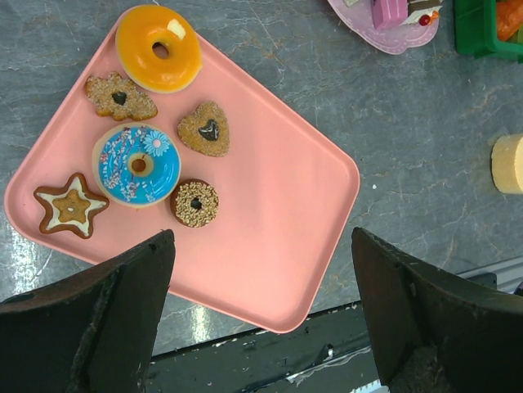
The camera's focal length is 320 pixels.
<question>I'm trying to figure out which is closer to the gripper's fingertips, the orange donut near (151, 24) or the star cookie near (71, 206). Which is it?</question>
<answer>star cookie</answer>
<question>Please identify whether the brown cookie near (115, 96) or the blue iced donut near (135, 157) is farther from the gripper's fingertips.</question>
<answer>brown cookie</answer>
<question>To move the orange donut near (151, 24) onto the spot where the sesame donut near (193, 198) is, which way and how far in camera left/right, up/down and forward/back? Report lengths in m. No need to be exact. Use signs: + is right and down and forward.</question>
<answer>[+0.03, +0.14, +0.04]</answer>
